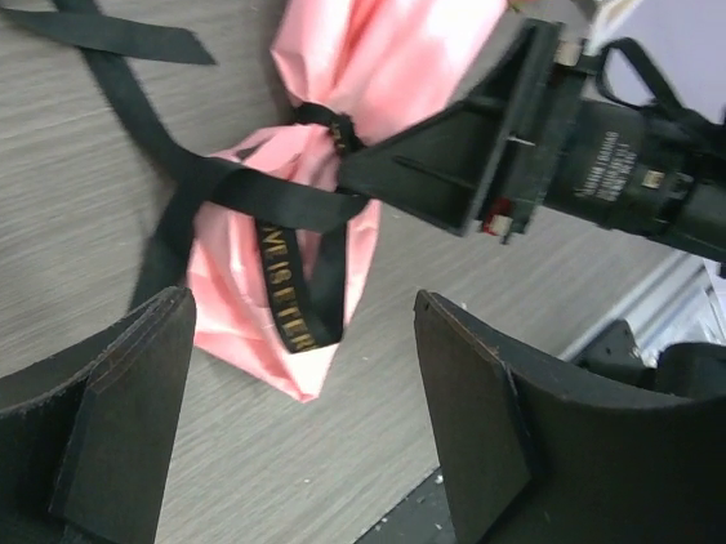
**Question:** Which way, right or left in the image, would the black ribbon located at (108, 39) be shoved if the knot located at (308, 112) were pushed straight into it?
**Answer:** left

**Question:** If only the gripper can be moved, which way, right or left, should it go in the camera image to line up with the black ribbon located at (108, 39)?
**Answer:** left

